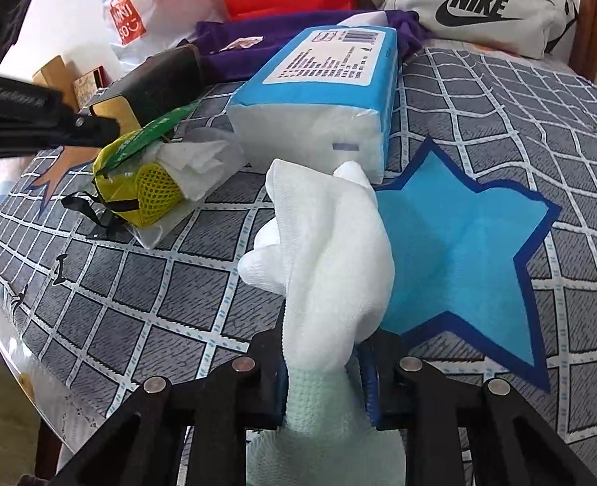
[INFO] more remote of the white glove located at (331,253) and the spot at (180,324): The spot at (180,324)
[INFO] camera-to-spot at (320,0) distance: 13.8 inches
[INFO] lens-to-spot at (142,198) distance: 6.7 inches
